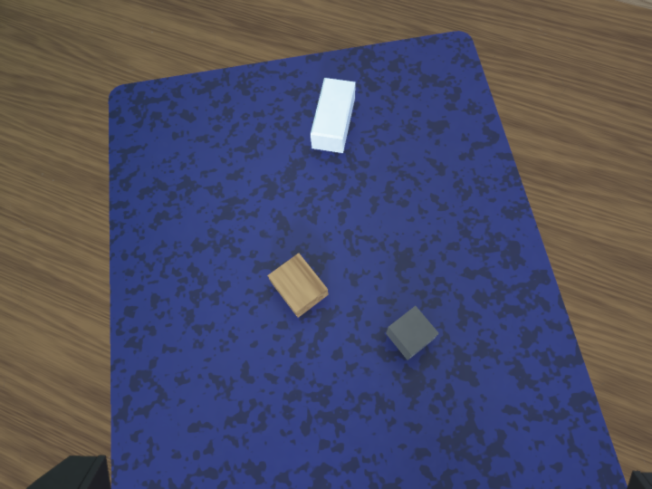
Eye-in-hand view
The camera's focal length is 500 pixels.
- Pick the farther one: the block at (332, 115) or the cube at (411, 332).
- the block
- Pick the farther one: the spot at (141, 202) or the spot at (517, 414).
- the spot at (141, 202)
- Pick the farther one: the spot at (282, 401) or the spot at (154, 191).
- the spot at (154, 191)
- i need the depth for the spot at (448, 192)
A rough figure will do. Write numbers in words.
- three hundred seventy-eight millimetres
- Between the spot at (517, 414) and the block at (332, 115), what's the distance? A rough figure will do. Write numbers in words.
- two hundred forty-five millimetres
- What's the range from the camera to the spot at (559, 327)? A rough figure will do. Write numbers in words.
- three hundred thirty-nine millimetres
- Estimate the camera's range to the spot at (213, 299). A rough figure will do. Write numbers in words.
- three hundred fifty-six millimetres
